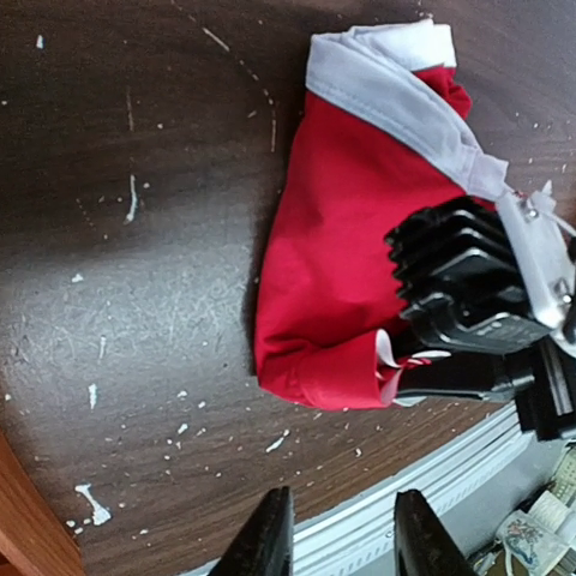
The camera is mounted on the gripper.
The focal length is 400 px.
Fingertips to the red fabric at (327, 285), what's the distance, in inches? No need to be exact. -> 4
